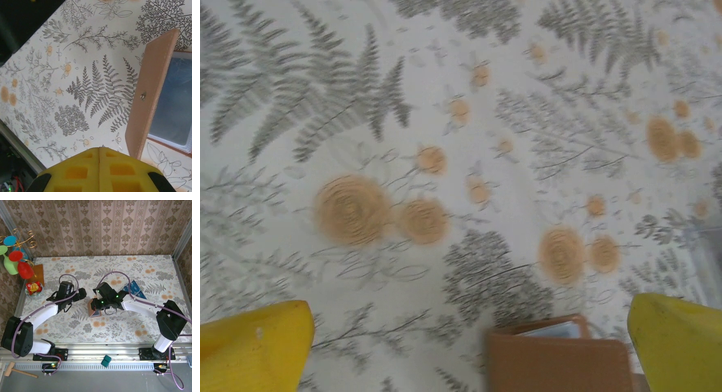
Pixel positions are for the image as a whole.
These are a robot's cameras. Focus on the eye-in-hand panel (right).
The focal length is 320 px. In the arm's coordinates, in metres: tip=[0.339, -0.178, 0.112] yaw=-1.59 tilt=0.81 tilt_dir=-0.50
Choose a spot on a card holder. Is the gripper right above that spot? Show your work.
Card holder: at (558, 363)
Spot straight below the gripper: (394, 296)
Error right in the picture: about 0.076 m
Error up in the picture: about -0.034 m
Picture right, in the arm's axes = (cos(yaw), sin(yaw)) = (cos(-1.59), sin(-1.59)) = (-0.019, -1.000)
Picture up, in the arm's axes = (-sin(yaw), cos(yaw)) = (1.000, -0.019)
Move = error right * picture right + error up * picture up = 0.076 * (-0.019, -1.000) + (-0.034) * (1.000, -0.019) = (-0.035, -0.075) m
Target = tip + move = (0.339, -0.178) + (-0.035, -0.075) = (0.304, -0.253) m
Distance to move = sqrt((-0.035)^2 + (-0.075)^2) = 0.083 m
Lined up (within 0.02 m)? 0.083 >= 0.02, so no
